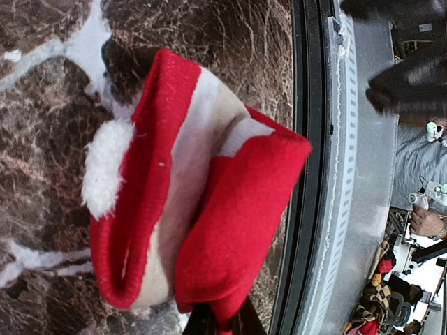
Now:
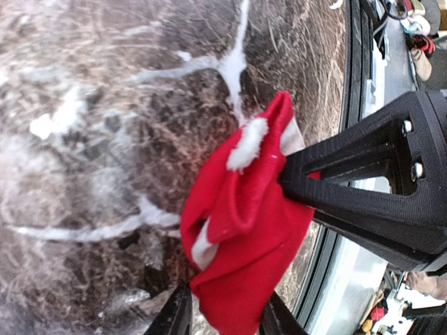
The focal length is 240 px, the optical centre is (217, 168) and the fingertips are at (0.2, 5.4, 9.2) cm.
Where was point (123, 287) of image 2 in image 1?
[35, 332]
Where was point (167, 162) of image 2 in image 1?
[23, 196]
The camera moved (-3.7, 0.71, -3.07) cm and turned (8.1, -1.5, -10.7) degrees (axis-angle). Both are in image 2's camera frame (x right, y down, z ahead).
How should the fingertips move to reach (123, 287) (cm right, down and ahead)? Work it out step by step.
Same point in image 1: (35, 332)
Lens distortion: too large to triangulate
Depth by eye ~ 7.7 cm
Right of the camera ~ -3.5 cm
Down from the camera ~ 4.4 cm
Offset = (right, down, depth) - fingertips = (-3.5, 4.4, 7.7) - (0.2, 5.4, 9.2) = (-3.7, -1.0, -1.5) cm
Between the fingers? maybe
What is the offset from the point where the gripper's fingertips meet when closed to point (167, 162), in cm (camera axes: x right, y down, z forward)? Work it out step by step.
Same point in image 1: (23, 196)
Lens distortion: too large to triangulate
Depth by eye ~ 8.3 cm
Right of the camera = (x - centre x) * depth / focal length = (167 - 217) * 8.3 / 240 = -1.7 cm
Down from the camera = (y - centre y) * depth / focal length = (162 - 168) * 8.3 / 240 = -0.2 cm
Offset = (right, down, depth) - fingertips = (-1.7, -0.2, 8.3) - (0.2, 5.4, 9.2) = (-1.9, -5.6, -0.9) cm
Between the fingers? no
